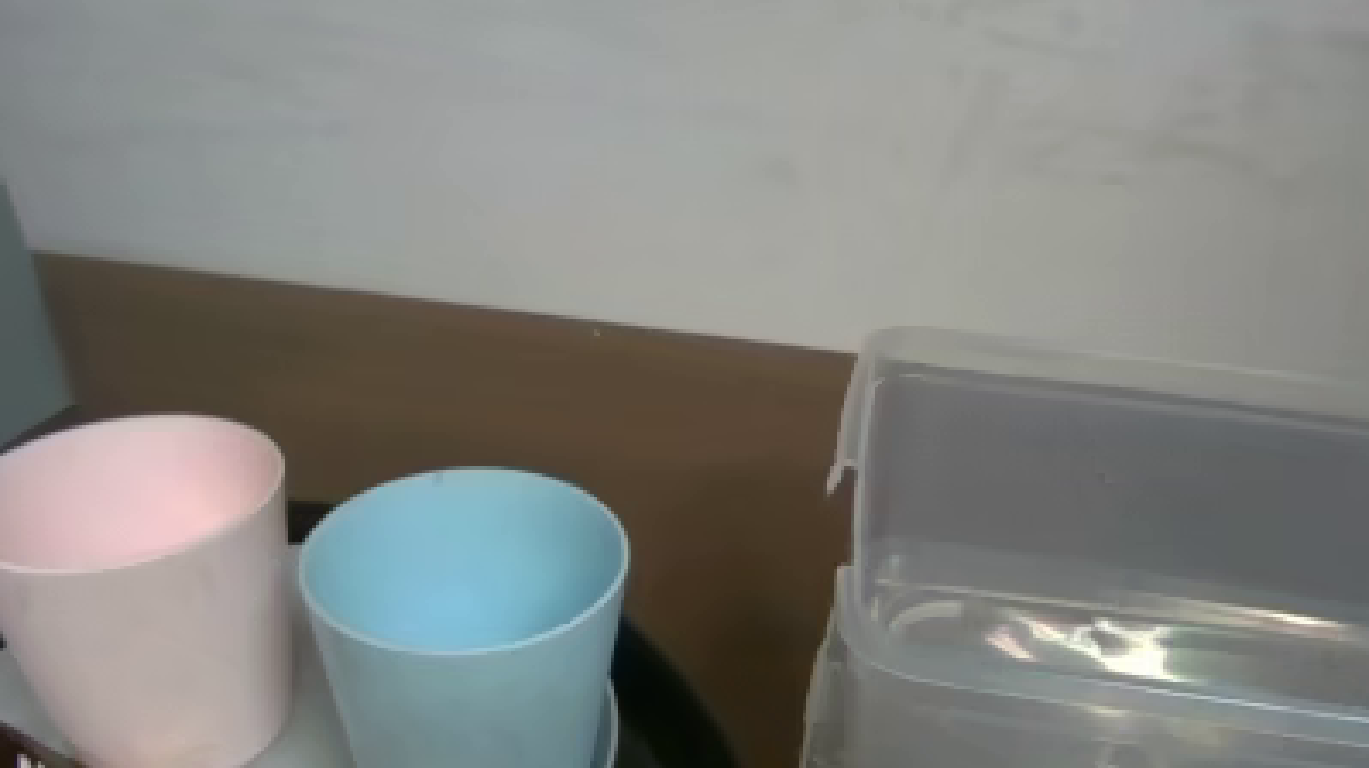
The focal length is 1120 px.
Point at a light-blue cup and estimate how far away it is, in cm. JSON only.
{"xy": [464, 564], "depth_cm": 30.6}
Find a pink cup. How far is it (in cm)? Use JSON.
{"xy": [114, 526], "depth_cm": 31.1}
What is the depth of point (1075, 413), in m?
0.39
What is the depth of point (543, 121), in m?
0.59
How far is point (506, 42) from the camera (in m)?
0.57
